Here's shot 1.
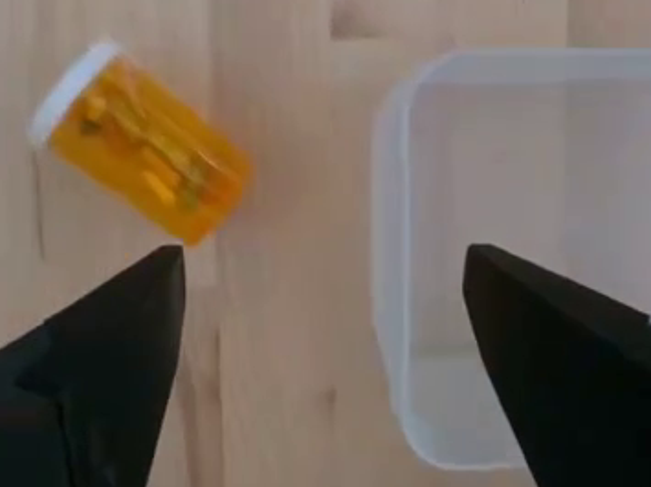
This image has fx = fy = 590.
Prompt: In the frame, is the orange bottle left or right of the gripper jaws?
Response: left

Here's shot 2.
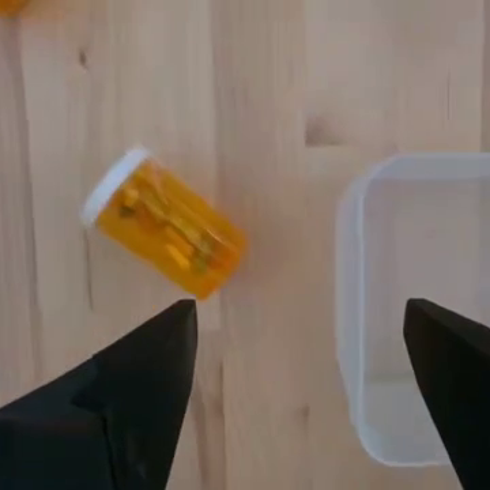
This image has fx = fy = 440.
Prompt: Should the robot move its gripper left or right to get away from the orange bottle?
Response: right

